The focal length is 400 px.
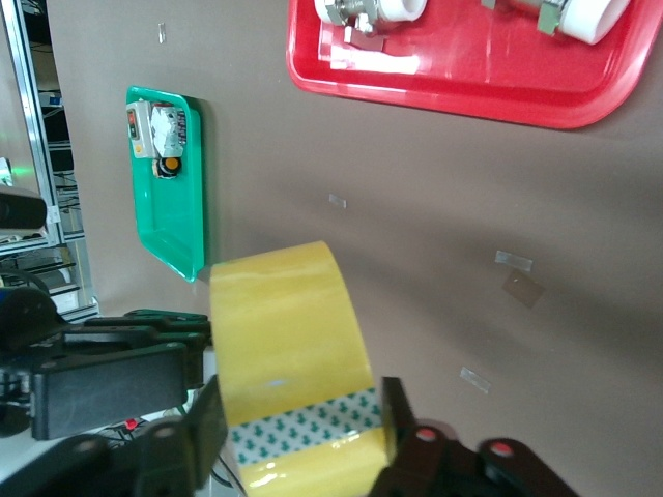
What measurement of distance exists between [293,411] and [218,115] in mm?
573

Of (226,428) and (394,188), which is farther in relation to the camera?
(394,188)

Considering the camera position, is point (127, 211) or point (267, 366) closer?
point (267, 366)

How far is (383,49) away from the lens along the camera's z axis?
0.384 meters

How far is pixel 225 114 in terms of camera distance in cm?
60.2

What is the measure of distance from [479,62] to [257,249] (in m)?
0.410

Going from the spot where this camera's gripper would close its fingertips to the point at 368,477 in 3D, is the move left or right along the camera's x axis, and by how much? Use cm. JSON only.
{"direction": "right", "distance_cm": 2.3}

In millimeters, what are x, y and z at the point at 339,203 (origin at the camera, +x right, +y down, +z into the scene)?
(6, -55, 475)

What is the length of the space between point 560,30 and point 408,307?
0.280 meters

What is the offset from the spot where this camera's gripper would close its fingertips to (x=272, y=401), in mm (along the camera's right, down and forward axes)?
(-10, -8, -28)

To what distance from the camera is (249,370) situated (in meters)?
0.138

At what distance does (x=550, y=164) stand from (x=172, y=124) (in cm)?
58.1

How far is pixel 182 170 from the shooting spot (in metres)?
0.731

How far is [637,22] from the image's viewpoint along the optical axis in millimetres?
235

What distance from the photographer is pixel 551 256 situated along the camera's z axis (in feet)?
1.052

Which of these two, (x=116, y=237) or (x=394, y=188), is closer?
(x=394, y=188)

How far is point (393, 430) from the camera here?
123 millimetres

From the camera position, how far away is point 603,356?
309 millimetres

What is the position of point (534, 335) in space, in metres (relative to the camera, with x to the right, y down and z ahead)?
(0.173, 0.074, 0.344)

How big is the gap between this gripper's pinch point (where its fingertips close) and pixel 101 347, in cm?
12.7

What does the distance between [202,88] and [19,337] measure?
0.526 metres

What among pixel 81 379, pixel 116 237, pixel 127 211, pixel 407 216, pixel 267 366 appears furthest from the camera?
pixel 116 237

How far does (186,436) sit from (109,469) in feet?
0.067

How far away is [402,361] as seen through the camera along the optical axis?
46.0 cm

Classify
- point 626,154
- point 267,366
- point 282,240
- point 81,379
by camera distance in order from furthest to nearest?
point 282,240 → point 626,154 → point 81,379 → point 267,366

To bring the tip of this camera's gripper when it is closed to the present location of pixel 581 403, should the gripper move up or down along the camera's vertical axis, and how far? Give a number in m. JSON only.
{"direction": "down", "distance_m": 0.067}

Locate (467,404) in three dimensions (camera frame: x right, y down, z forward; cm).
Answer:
(13.7, 15.8, 40.9)
